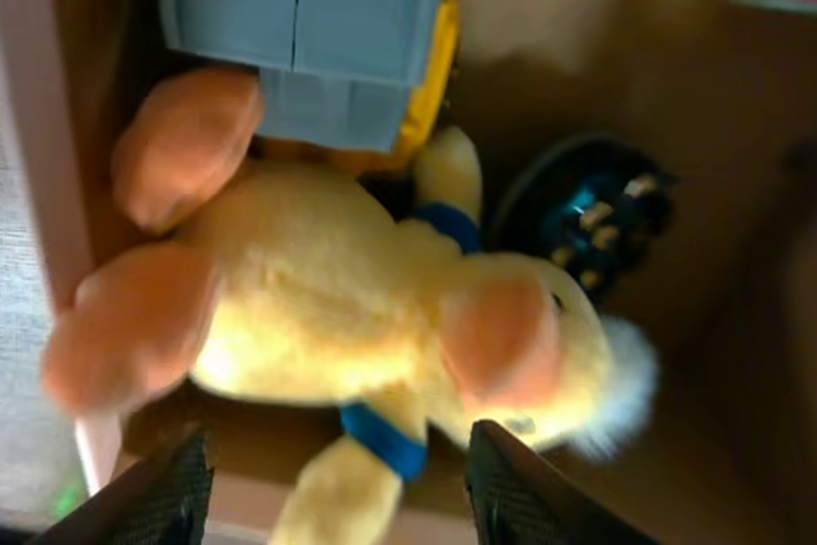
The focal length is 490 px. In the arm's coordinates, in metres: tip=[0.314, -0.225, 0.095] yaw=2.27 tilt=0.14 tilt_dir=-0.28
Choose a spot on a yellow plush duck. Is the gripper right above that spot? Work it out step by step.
Yellow plush duck: at (306, 303)
Going straight down, the gripper lands at: (349, 379)
Offset right in the image ≈ -0.010 m
Offset up in the image ≈ 0.019 m
Image right, in the arm's axes = (cos(yaw), sin(yaw)) = (cos(2.27), sin(2.27)) = (-0.644, 0.765)
Image up, in the arm's axes = (-sin(yaw), cos(yaw)) = (-0.765, -0.644)
Move = offset right × image right + offset up × image up = -0.010 × (-0.644, 0.765) + 0.019 × (-0.765, -0.644) = (-0.008, -0.020) m
New position = tip + move = (0.314, -0.225) + (-0.008, -0.020) = (0.306, -0.245) m
Distance to move = √((-0.008)² + (-0.020)²) = 0.022 m
Lined up (within 0.02 m)? 0.022 ≥ 0.02, so no
